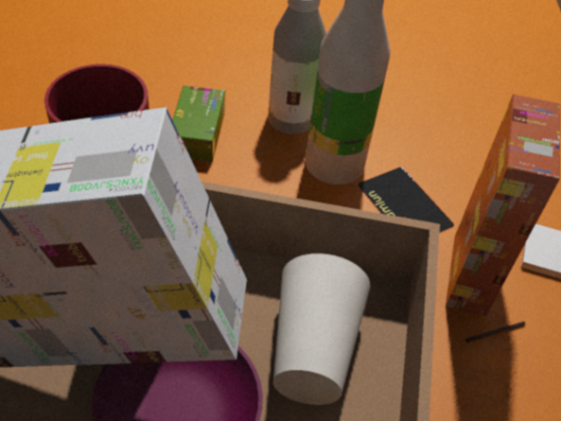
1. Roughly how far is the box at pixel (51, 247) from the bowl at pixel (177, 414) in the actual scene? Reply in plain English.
About 8.4 inches, straight-line.
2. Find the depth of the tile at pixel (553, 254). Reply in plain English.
The tile at pixel (553, 254) sits about 25.8 inches away.
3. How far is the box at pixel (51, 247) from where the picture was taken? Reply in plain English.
Approximately 14.6 inches.
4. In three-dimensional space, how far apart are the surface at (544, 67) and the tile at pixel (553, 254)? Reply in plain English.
Roughly 11.3 inches.
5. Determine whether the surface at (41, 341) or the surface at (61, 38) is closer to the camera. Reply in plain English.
The surface at (41, 341) is closer to the camera.
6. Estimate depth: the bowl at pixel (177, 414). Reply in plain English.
20.9 inches from the camera.
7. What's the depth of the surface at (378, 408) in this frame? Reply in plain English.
The camera is 21.7 inches from the surface at (378, 408).
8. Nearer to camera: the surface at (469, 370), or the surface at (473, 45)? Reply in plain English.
The surface at (469, 370), by the look of it.
